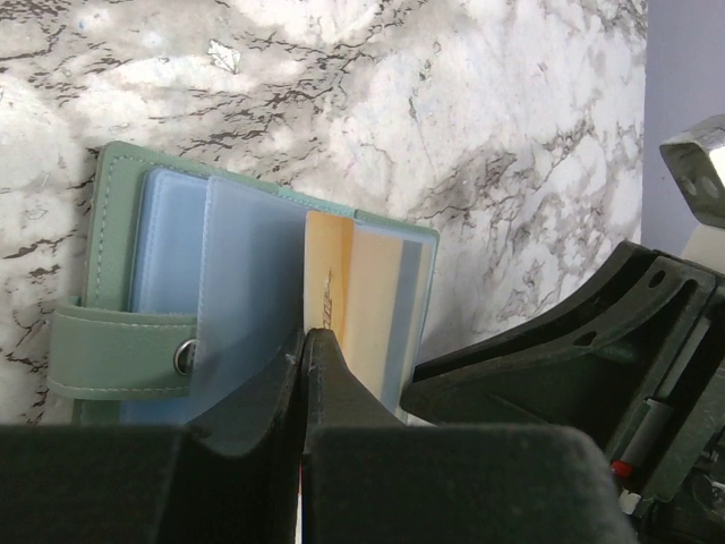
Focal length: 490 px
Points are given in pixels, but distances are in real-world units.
Any idea how far the point at (316, 177) is from the point at (51, 223)? Tell me briefly. -> About 94 mm, straight-line.
I want to know how far the point at (211, 489) is from the point at (9, 126). Tell me briefly. -> About 112 mm.
Depth reading at the point at (316, 177)? Answer in a sentence. -> That's 186 mm.
For this photo, is the point at (9, 126) or the point at (644, 343) closer to the camera? Answer in a sentence. -> The point at (9, 126) is nearer the lens.
In the actual world, the point at (589, 334) is how far from the point at (315, 241)? Answer in a sentence. -> The distance is about 114 mm.
